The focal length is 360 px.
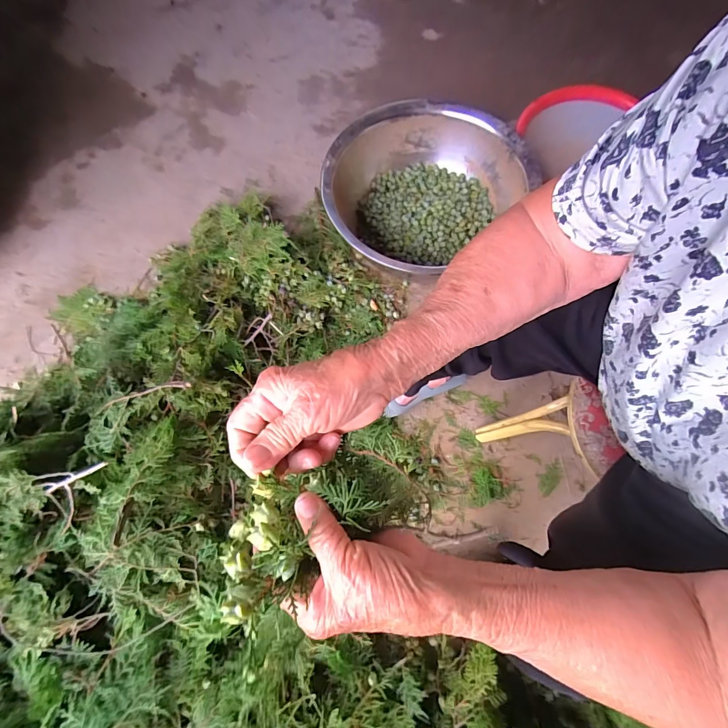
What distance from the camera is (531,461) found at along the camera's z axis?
0.721 m

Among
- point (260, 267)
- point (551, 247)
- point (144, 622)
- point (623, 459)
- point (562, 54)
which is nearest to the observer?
point (551, 247)

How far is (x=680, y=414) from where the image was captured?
0.905 ft

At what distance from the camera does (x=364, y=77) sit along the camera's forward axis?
44.08 inches

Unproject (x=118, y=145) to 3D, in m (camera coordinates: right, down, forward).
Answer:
(-0.684, -0.603, 1.055)

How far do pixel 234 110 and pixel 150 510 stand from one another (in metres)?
1.110

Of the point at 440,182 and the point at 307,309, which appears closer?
the point at 307,309

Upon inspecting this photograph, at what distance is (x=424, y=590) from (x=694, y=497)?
0.767 feet

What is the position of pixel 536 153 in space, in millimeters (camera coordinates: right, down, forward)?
(440, -534, 951)

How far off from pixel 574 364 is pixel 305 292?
0.551m

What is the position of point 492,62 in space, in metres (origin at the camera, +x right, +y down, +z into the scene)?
(0.398, -0.931, 1.176)

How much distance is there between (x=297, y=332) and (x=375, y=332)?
0.556 ft

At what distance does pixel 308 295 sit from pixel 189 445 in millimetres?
384

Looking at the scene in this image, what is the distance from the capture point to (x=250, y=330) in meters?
0.762

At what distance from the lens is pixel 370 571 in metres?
0.205

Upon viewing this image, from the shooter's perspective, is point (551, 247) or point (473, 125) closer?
point (551, 247)

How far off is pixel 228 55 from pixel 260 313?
90.2 cm

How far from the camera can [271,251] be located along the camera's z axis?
2.599 ft

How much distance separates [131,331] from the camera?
28.23 inches

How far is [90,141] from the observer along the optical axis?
3.497 feet

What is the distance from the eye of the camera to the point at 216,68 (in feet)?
3.696

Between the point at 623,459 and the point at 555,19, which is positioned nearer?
the point at 623,459

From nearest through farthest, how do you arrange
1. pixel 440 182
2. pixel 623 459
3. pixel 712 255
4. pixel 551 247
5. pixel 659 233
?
pixel 712 255, pixel 659 233, pixel 551 247, pixel 623 459, pixel 440 182
